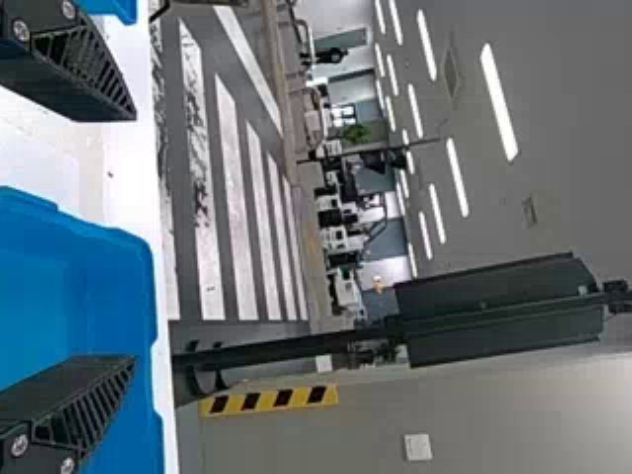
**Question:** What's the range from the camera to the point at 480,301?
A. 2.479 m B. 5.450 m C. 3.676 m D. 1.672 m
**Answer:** D. 1.672 m

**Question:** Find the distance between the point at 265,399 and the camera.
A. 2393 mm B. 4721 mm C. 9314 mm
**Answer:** A. 2393 mm

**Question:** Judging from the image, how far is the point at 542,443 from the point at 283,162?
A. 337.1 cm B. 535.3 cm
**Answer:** B. 535.3 cm

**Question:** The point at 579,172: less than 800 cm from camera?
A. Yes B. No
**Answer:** A. Yes

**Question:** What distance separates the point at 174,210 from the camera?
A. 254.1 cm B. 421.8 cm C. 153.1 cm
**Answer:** A. 254.1 cm

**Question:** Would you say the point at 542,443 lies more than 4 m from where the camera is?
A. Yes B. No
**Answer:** B. No

